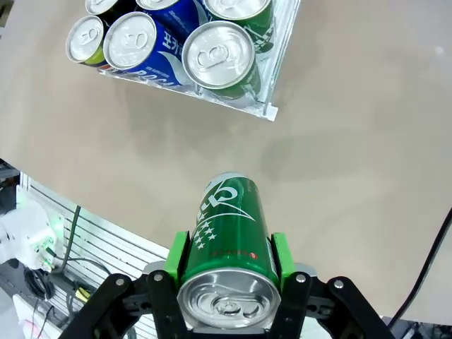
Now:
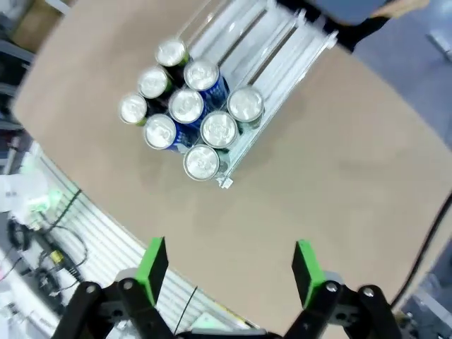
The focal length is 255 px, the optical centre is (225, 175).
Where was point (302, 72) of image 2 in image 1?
out of view
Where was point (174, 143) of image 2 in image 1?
[159, 50]
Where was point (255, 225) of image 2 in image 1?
[331, 166]
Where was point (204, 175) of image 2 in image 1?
[233, 77]
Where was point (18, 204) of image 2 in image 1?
[18, 248]
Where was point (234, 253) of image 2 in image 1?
[311, 221]
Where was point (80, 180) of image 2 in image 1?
[67, 189]
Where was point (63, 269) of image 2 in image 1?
hidden
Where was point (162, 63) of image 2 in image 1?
out of view
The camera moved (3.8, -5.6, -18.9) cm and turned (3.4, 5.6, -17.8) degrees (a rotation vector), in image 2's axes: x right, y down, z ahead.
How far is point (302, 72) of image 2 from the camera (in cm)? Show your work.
Same point in image 1: out of view, so can't triangulate
Depth ≈ 46.1 cm
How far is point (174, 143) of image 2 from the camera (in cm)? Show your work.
Same point in image 1: (159, 50)
Lens distortion: too large to triangulate
Depth ≈ 37.4 cm
